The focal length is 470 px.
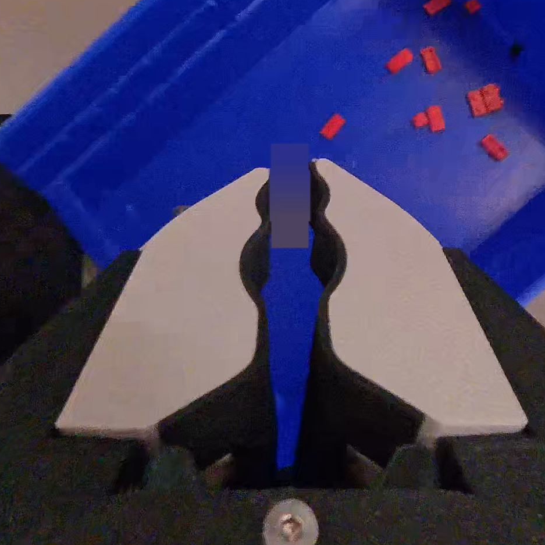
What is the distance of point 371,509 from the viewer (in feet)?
0.181

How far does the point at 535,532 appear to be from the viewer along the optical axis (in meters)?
0.053

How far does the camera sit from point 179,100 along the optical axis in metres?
0.279

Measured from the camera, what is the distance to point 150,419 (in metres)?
0.069

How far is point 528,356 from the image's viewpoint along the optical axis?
0.073 m

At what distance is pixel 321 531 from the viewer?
0.178ft

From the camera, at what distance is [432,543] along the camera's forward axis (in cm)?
5.2

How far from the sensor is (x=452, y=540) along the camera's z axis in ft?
0.172
